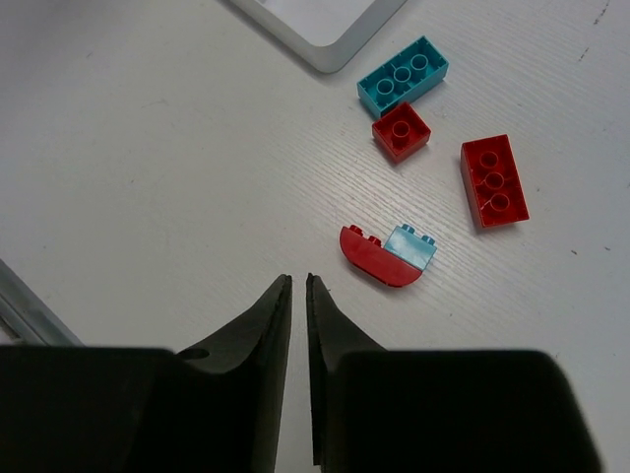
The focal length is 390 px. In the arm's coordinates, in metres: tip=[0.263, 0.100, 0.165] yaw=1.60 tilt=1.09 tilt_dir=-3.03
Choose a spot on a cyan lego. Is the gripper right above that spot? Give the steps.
Cyan lego: at (416, 69)
Where the gripper would land: (338, 303)
Gap right in the picture: about 0.064 m
Gap up in the picture: about 0.175 m
Picture right, in the arm's axes = (cos(yaw), sin(yaw)) = (cos(1.60), sin(1.60)) = (-0.029, 1.000)
Picture up, in the arm's axes = (-sin(yaw), cos(yaw)) = (-1.000, -0.029)
Move = gap right * picture right + gap up * picture up = 0.064 * (-0.029, 1.000) + 0.175 * (-1.000, -0.029) = (-0.177, 0.059) m
Goal = tip + move = (0.263, 0.100) + (-0.177, 0.059) = (0.086, 0.159) m
Distance to move = sqrt((-0.177)^2 + 0.059^2) = 0.187 m
Lined up (within 0.02 m)? 0.187 >= 0.02, so no
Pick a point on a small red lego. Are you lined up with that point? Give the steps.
Small red lego: at (488, 167)
Where the gripper would land: (338, 303)
Gap right in the picture: about 0.111 m
Gap up in the picture: about 0.095 m
Picture right, in the arm's axes = (cos(yaw), sin(yaw)) = (cos(1.60), sin(1.60)) = (-0.029, 1.000)
Picture up, in the arm's axes = (-sin(yaw), cos(yaw)) = (-1.000, -0.029)
Move = gap right * picture right + gap up * picture up = 0.111 * (-0.029, 1.000) + 0.095 * (-1.000, -0.029) = (-0.098, 0.108) m
Goal = tip + move = (0.263, 0.100) + (-0.098, 0.108) = (0.165, 0.208) m
Distance to move = sqrt((-0.098)^2 + 0.108^2) = 0.146 m
Lined up (within 0.02 m)? 0.146 >= 0.02, so no
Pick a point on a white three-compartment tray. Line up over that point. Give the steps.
White three-compartment tray: at (327, 32)
Where the gripper would land: (338, 303)
Gap right in the picture: about -0.007 m
Gap up in the picture: about 0.232 m
Picture right, in the arm's axes = (cos(yaw), sin(yaw)) = (cos(1.60), sin(1.60)) = (-0.029, 1.000)
Picture up, in the arm's axes = (-sin(yaw), cos(yaw)) = (-1.000, -0.029)
Move = gap right * picture right + gap up * picture up = -0.007 * (-0.029, 1.000) + 0.232 * (-1.000, -0.029) = (-0.232, -0.014) m
Goal = tip + move = (0.263, 0.100) + (-0.232, -0.014) = (0.031, 0.086) m
Distance to move = sqrt((-0.232)^2 + (-0.014)^2) = 0.232 m
Lined up to begin with (within 0.02 m)? 0.232 >= 0.02, so no
